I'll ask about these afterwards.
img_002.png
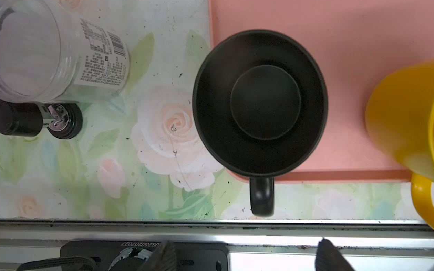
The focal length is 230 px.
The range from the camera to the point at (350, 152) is 20.9 centimeters.
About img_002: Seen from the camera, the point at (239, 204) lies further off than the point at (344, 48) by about 4.8 centimeters.
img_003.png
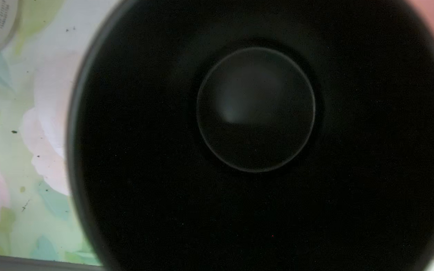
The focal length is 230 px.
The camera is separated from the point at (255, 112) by 12.8 centimeters.
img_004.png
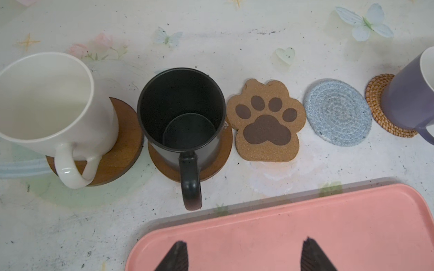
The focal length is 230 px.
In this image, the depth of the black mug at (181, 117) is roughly 31.0 centimeters.
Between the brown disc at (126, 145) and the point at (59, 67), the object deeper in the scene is the brown disc at (126, 145).
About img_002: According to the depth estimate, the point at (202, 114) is 15.4 centimeters from the camera.
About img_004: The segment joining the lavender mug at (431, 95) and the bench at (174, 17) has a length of 38.8 centimeters.
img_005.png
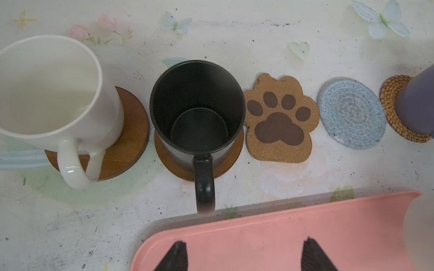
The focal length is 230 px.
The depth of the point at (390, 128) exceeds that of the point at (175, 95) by 7.7 centimeters.
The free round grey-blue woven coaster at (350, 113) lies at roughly 31.6 centimeters from the camera.
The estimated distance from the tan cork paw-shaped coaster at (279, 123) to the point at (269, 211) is 10.8 centimeters.
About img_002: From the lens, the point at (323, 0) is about 20.1 centimeters away.
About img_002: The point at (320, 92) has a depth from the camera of 13.6 centimeters.
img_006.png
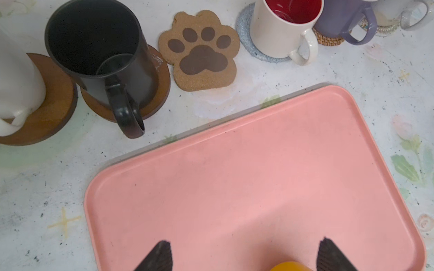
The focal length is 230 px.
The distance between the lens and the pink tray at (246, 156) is 31.1 centimeters.
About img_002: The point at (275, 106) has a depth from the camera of 21.8 centimeters.
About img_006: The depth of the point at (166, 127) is 31.6 centimeters.
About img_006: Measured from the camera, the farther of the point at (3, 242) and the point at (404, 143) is the point at (404, 143).
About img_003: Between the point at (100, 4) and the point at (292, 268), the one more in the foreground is the point at (292, 268).
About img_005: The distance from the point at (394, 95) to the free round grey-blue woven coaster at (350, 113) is 9.2 centimeters.
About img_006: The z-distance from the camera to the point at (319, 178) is 31.0 centimeters.
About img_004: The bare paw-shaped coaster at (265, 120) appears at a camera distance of 32.6 centimeters.
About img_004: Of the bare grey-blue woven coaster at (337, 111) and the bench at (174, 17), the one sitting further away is the bench.
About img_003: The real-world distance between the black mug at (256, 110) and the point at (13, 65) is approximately 15.1 centimeters.
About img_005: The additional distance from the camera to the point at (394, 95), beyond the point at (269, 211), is 5.1 centimeters.
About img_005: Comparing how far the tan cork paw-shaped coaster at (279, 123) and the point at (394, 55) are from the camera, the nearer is the tan cork paw-shaped coaster at (279, 123).
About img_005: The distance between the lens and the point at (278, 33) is 35.7 centimeters.
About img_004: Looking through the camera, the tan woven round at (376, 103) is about 33.9 centimeters away.
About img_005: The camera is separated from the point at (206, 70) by 22.0 centimeters.
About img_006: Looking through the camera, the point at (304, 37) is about 28.2 centimeters away.
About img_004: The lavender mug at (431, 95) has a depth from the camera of 25.2 centimeters.
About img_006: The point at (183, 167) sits 30.3 centimeters from the camera.
